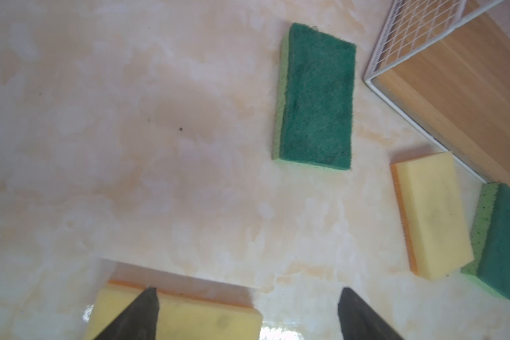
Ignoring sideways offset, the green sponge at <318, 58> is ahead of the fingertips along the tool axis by 15.7 centimeters.
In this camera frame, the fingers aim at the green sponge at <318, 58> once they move up.
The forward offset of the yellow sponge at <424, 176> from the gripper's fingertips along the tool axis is 13.6 centimeters.
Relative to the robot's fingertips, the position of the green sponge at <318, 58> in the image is higher.
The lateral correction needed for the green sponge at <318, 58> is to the right.
